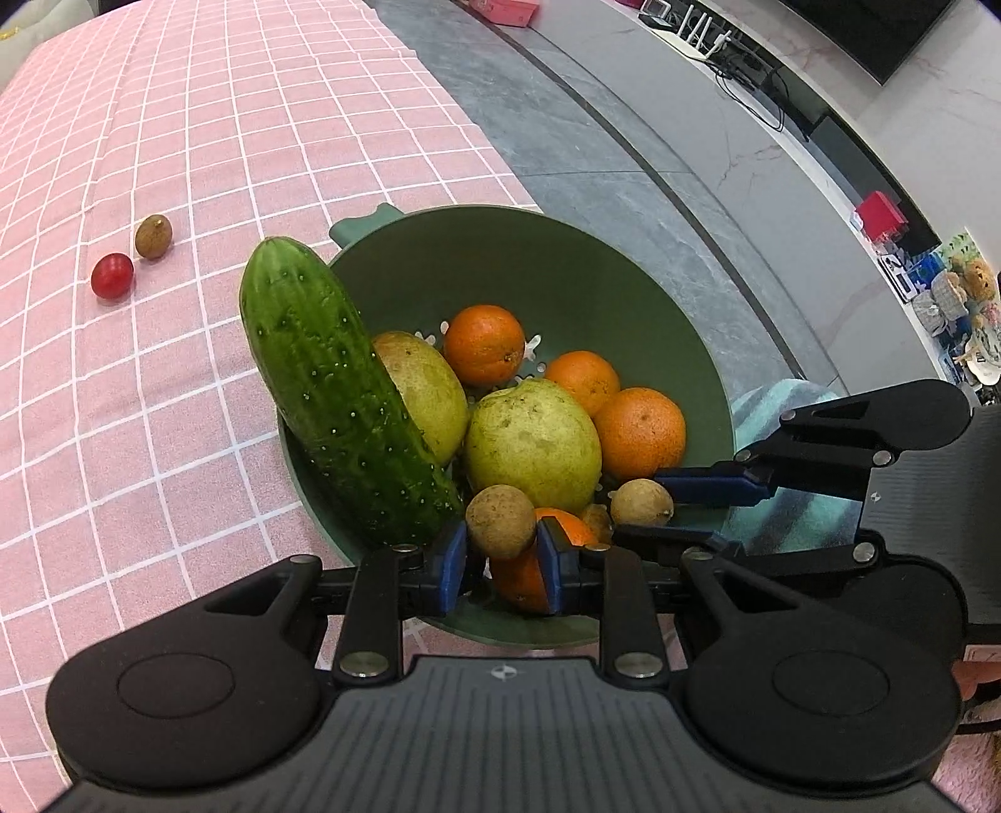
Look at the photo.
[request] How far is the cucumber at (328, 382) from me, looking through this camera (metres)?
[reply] 0.123 m
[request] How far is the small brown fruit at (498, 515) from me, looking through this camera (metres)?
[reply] 0.149 m
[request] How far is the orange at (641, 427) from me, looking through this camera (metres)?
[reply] 0.208 m
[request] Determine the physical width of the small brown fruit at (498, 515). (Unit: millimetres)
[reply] 24 mm
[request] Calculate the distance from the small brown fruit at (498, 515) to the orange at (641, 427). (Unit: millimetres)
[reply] 92 mm
